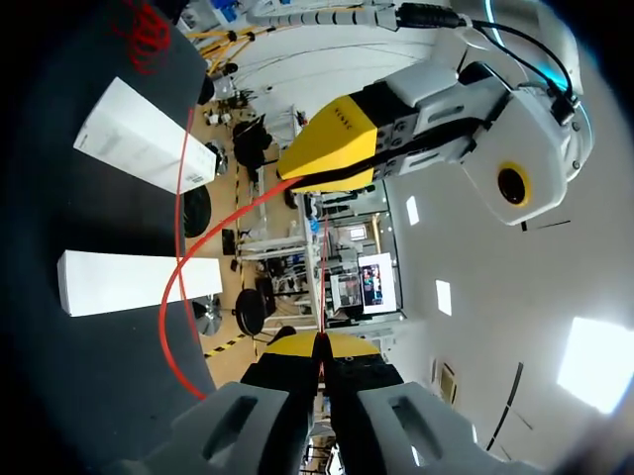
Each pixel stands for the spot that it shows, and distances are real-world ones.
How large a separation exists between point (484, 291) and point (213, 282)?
2764mm

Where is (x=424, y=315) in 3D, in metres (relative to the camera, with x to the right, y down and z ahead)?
(2.325, 1.658, 4.150)

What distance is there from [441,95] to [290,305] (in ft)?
11.25

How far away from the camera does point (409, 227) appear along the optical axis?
4839 millimetres

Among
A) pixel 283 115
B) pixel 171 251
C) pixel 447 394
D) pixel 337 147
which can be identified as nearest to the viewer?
pixel 337 147

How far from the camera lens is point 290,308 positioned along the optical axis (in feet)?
10.51

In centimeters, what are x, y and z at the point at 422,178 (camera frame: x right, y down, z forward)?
(193.2, -123.2, 357.2)

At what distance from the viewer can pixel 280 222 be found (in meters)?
3.41

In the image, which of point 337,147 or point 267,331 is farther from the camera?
point 267,331

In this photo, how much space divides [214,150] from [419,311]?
502.0 cm

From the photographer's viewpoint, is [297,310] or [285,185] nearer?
[285,185]

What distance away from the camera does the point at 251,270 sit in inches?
85.93

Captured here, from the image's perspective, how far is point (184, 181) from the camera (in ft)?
1.06

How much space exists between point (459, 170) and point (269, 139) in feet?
7.80

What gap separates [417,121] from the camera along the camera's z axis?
7.4cm

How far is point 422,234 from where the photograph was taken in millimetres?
4046

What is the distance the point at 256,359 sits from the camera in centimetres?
185.0

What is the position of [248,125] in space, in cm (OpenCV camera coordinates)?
(-62.9, -99.6, 149.2)

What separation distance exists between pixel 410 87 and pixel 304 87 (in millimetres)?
3055

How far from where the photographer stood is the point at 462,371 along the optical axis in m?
2.23

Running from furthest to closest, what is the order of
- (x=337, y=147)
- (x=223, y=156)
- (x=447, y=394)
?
(x=447, y=394) → (x=223, y=156) → (x=337, y=147)

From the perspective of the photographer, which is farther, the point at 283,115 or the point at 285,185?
the point at 283,115

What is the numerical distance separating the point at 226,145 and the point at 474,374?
13.925ft
